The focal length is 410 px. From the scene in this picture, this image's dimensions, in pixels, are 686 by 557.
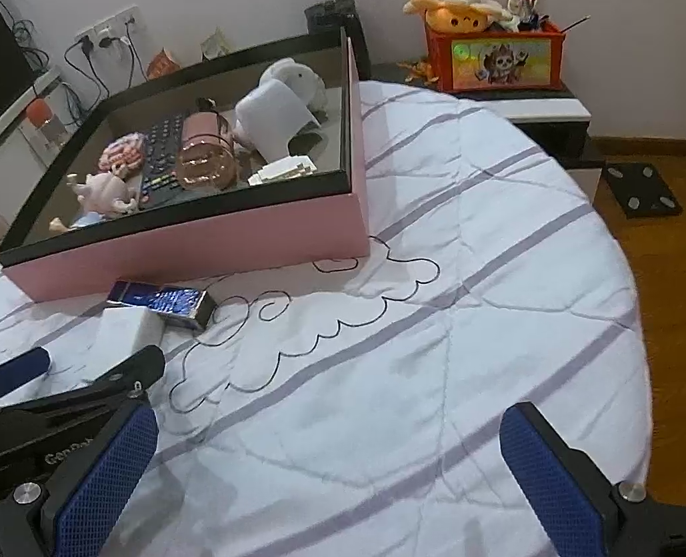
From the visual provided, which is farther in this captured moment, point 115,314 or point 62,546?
point 115,314

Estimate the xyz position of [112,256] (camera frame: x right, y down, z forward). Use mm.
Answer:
(-145, -14, 230)

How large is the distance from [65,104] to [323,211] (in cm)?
133.9

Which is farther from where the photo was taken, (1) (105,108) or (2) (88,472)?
(1) (105,108)

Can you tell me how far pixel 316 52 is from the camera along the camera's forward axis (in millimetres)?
346

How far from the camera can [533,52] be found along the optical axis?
0.786 meters

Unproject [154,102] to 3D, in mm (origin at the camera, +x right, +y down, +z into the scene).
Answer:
(-199, -190, 376)

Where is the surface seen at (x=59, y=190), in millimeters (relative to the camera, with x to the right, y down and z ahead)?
(-262, -84, 309)

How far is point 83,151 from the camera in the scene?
1.128 feet

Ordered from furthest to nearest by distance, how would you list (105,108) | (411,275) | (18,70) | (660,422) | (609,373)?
(18,70)
(660,422)
(105,108)
(411,275)
(609,373)

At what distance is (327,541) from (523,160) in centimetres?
25.2

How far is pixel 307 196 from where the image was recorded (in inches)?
7.83

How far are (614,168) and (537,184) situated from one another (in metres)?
1.297

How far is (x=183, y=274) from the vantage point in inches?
9.54

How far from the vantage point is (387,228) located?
23.9cm

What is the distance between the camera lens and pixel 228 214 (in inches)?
8.10

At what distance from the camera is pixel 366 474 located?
0.513 ft

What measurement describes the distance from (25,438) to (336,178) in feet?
0.570

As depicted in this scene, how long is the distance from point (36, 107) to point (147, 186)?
3.029ft

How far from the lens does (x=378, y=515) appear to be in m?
0.145

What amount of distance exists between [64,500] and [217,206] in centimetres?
16.5

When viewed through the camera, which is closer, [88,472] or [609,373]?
[88,472]

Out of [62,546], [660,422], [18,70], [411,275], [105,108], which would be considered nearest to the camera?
[62,546]
